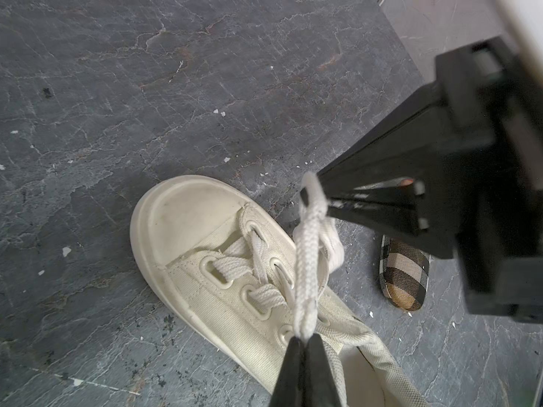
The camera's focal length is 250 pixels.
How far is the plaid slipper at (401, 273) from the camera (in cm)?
28.5
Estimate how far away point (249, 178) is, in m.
0.25
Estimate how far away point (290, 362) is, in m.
0.08
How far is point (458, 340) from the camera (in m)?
0.32
